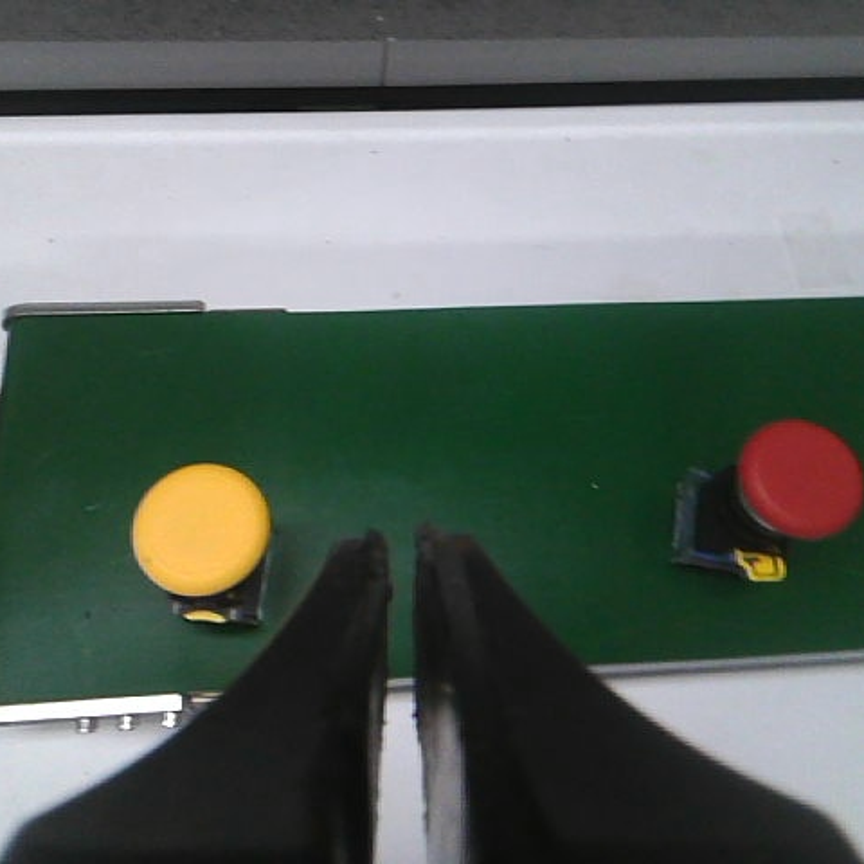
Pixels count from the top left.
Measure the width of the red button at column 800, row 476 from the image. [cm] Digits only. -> 3.9
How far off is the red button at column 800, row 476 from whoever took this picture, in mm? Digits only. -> 295
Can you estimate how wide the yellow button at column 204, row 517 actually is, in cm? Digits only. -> 4.3
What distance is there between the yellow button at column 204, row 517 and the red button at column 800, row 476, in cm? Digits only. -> 19.7
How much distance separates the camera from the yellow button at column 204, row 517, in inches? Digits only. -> 11.3
